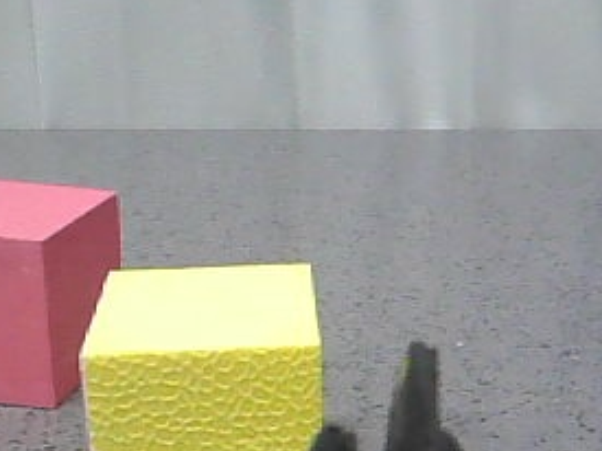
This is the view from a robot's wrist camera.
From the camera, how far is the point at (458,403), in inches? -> 14.5 in.
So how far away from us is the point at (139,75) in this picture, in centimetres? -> 79.5 cm.
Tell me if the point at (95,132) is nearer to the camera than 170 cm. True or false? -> True.
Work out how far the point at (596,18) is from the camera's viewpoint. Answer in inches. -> 29.9 in.
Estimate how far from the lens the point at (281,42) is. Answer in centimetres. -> 78.1 cm.
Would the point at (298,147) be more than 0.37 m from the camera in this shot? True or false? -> True.
